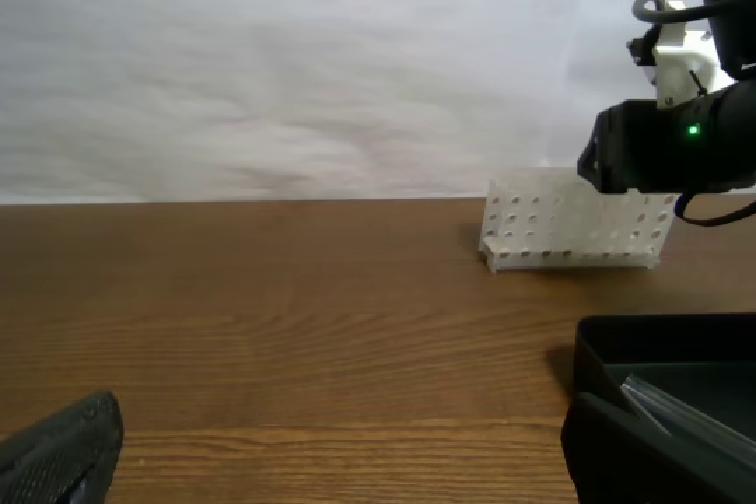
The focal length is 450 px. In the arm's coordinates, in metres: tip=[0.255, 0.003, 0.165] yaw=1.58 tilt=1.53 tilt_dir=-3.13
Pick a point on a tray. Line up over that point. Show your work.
Tray: at (685, 343)
Going straight down, the gripper lands: below the picture
Error right in the picture ≈ 0.257 m
Error up in the picture ≈ 0.207 m
Picture right, in the arm's axes = (cos(yaw), sin(yaw)) = (cos(1.58), sin(1.58)) = (-0.009, 1.000)
Picture up, in the arm's axes = (-sin(yaw), cos(yaw)) = (-1.000, -0.009)
Move = error right × picture right + error up × picture up = 0.257 × (-0.009, 1.000) + 0.207 × (-1.000, -0.009) = (-0.209, 0.255) m
Target = tip + move = (0.255, 0.003) + (-0.209, 0.255) = (0.046, 0.258) m
Length of the move = √((-0.209)² + 0.255²) = 0.330 m
Lined up before the move (within 0.02 m)? 0.330 ≥ 0.02, so no
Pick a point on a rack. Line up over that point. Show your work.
Rack: at (576, 226)
Going straight down, the gripper lands: below the picture
Error right in the picture ≈ 0.225 m
Error up in the picture ≈ 0.347 m
Picture right, in the arm's axes = (cos(yaw), sin(yaw)) = (cos(1.58), sin(1.58)) = (-0.009, 1.000)
Picture up, in the arm's axes = (-sin(yaw), cos(yaw)) = (-1.000, -0.009)
Move = error right × picture right + error up × picture up = 0.225 × (-0.009, 1.000) + 0.347 × (-1.000, -0.009) = (-0.349, 0.222) m
Target = tip + move = (0.255, 0.003) + (-0.349, 0.222) = (-0.094, 0.225) m
Length of the move = √((-0.349)² + 0.222²) = 0.414 m
Lined up before the move (within 0.02 m)? 0.414 ≥ 0.02, so no
